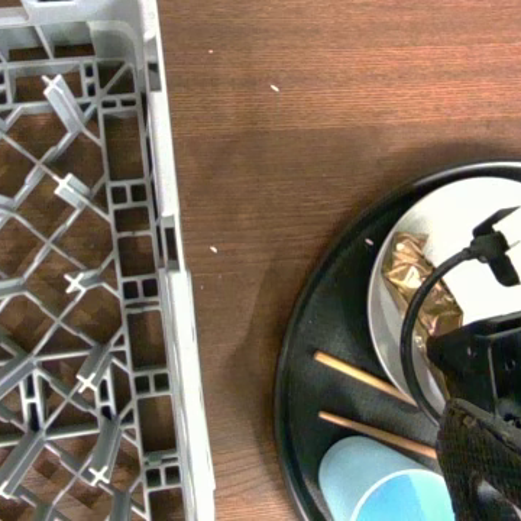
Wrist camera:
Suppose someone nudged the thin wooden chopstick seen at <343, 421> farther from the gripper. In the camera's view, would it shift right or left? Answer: Right.
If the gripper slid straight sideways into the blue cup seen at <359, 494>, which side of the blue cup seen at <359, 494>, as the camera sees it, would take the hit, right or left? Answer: Left.
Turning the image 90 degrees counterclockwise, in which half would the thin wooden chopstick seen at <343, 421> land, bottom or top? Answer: Top.
